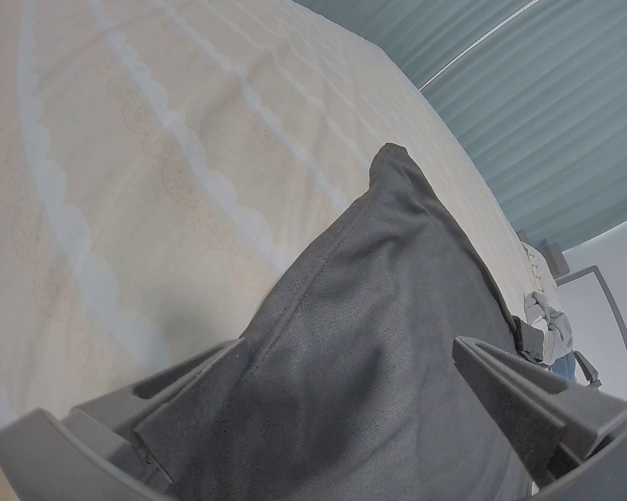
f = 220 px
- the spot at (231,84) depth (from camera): 15 cm
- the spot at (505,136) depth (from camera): 100 cm
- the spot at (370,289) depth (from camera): 15 cm
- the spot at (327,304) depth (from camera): 13 cm
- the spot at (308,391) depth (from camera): 10 cm
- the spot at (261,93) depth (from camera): 17 cm
